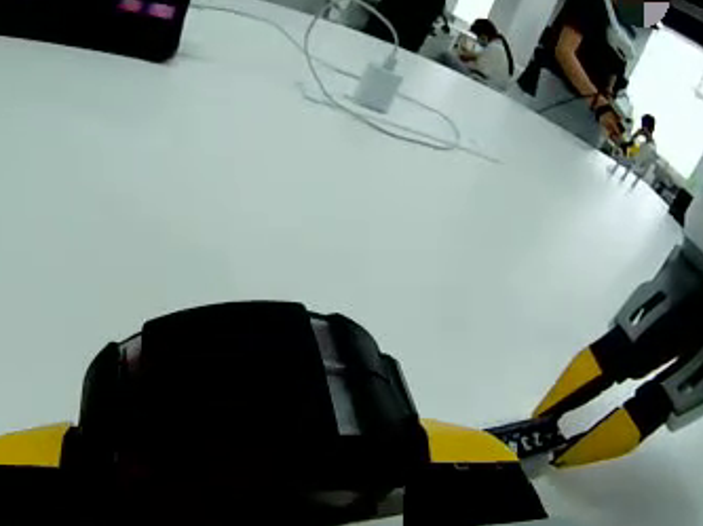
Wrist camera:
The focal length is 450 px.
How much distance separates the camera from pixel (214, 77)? 41.2 centimetres
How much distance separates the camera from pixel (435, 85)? 84.6 centimetres
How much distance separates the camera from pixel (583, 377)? 22.2 centimetres
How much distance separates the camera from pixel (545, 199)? 57.9 centimetres
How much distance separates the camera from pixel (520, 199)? 52.4 centimetres
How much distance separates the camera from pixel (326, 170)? 35.2 centimetres
